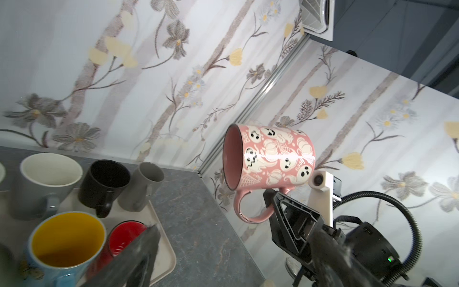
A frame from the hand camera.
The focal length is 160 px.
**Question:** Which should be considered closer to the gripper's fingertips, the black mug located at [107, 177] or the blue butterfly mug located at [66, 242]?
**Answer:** the blue butterfly mug

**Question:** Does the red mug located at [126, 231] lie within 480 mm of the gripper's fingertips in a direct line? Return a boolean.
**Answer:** true

